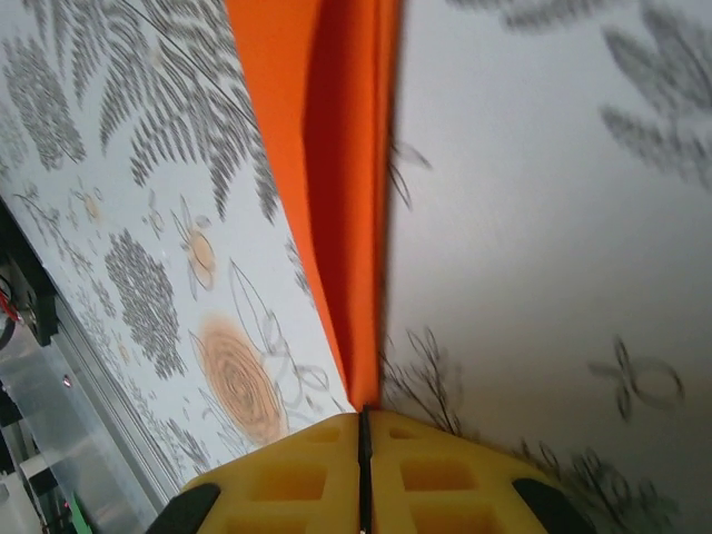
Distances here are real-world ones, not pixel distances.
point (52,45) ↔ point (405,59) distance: 0.142 metres.
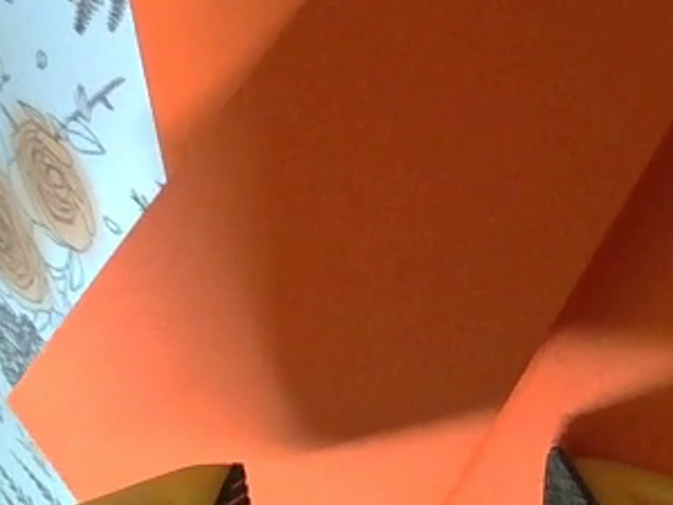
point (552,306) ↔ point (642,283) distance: 0.008 metres.
